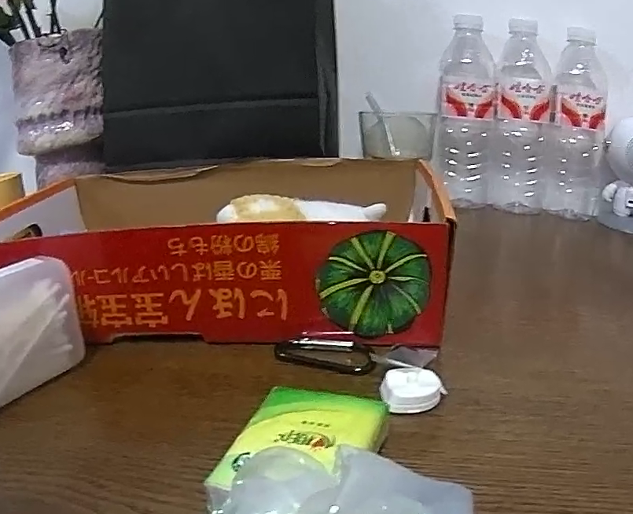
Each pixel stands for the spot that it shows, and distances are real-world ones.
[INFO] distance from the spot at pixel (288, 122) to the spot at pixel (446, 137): 17 centimeters.
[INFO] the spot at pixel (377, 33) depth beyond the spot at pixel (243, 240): 36 centimeters.
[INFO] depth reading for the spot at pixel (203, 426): 25 centimeters.
